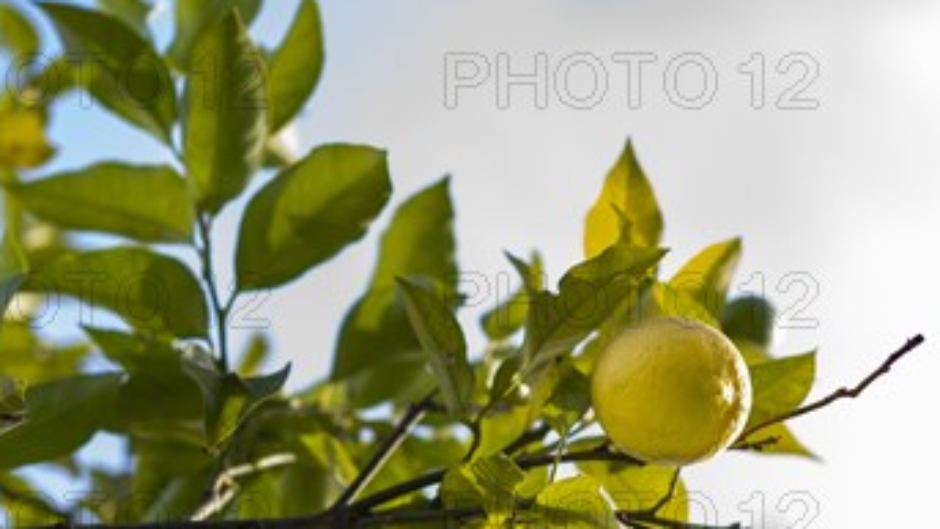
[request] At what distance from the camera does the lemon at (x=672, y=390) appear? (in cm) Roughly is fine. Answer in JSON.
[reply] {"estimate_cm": 97}
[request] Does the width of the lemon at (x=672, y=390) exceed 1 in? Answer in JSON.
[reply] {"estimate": true}
